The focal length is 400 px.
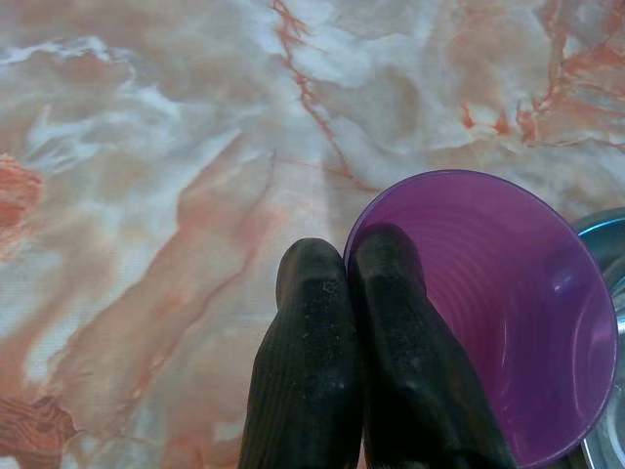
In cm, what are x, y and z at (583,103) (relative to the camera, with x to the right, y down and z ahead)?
(18.9, -8.7, 27.1)

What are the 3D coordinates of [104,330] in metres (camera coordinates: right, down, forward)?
(-0.090, 0.044, 0.171)

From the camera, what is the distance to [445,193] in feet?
0.403

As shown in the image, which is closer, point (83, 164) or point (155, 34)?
point (83, 164)

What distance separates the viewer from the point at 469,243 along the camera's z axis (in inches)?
5.30

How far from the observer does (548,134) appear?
0.252 metres

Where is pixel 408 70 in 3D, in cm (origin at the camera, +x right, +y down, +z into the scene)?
(6.5, -10.7, 26.5)

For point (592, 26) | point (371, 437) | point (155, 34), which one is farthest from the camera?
point (592, 26)

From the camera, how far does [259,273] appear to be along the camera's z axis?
18.9 cm

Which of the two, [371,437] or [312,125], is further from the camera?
[312,125]

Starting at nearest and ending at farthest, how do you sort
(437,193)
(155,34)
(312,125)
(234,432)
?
1. (437,193)
2. (234,432)
3. (312,125)
4. (155,34)

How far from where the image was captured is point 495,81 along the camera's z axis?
270 millimetres

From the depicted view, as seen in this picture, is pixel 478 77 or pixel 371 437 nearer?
pixel 371 437

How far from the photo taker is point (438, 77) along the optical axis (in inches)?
10.45

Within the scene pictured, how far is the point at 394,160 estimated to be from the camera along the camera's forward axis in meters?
0.229

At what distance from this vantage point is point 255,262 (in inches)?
7.54

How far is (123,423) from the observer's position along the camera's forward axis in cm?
15.6

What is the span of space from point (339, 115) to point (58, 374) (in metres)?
0.193

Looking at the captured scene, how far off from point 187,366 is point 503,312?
4.99 inches

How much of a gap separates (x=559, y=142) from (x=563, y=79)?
2.51 inches

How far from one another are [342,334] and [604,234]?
0.182 m

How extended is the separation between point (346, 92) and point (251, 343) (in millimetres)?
164

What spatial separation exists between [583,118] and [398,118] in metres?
0.132
